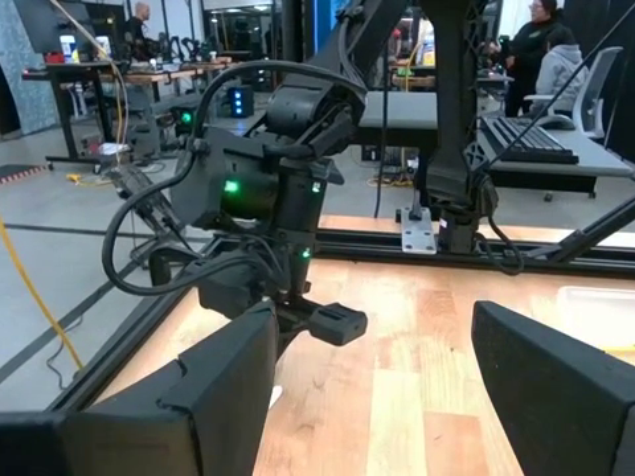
depth at the point at (380, 317): 51.6 cm.
the point at (33, 310) depth (from camera): 206.7 cm.
estimated depth of the point at (138, 364): 45.0 cm.
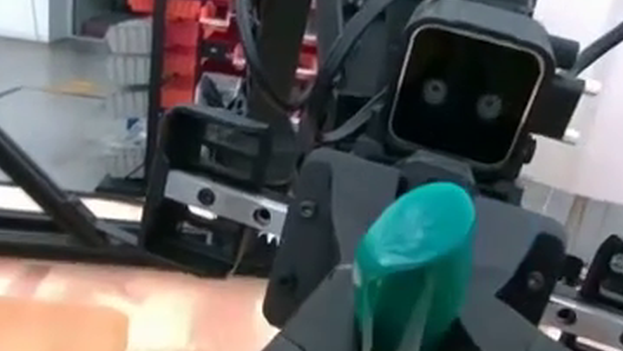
depth at the point at (332, 233): 15.7 cm.
the point at (136, 277) depth (from camera): 55.1 cm.
estimated depth of the point at (6, 327): 44.7 cm.
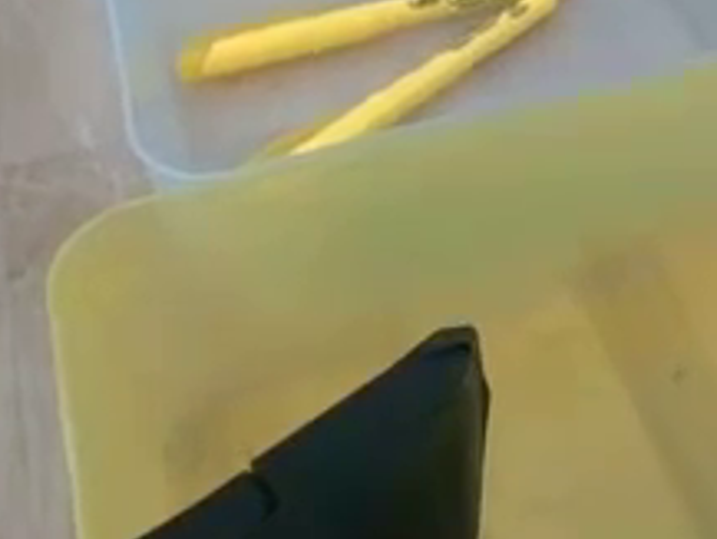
depth at the point at (606, 295): 28.6 cm.
the point at (348, 190) depth (from camera): 24.3 cm.
estimated depth of the point at (662, 477): 25.4 cm.
